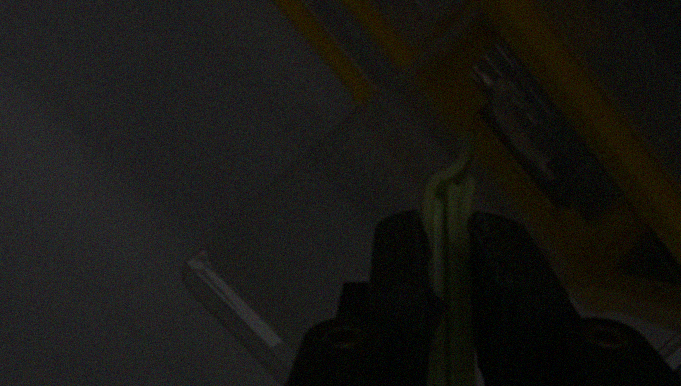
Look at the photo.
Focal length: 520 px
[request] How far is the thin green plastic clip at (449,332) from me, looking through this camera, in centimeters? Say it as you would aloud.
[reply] nine centimetres
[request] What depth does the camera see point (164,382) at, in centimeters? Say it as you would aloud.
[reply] thirty-three centimetres
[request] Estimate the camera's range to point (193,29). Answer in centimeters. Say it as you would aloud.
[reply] thirty-four centimetres
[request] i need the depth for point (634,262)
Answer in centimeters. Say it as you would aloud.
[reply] twenty centimetres
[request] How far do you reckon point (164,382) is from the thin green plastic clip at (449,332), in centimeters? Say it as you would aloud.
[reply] twenty-nine centimetres
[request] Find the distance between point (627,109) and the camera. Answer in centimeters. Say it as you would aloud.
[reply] thirteen centimetres
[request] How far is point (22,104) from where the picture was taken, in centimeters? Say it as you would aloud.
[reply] thirty-three centimetres
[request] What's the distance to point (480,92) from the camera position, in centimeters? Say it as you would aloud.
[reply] twenty-three centimetres
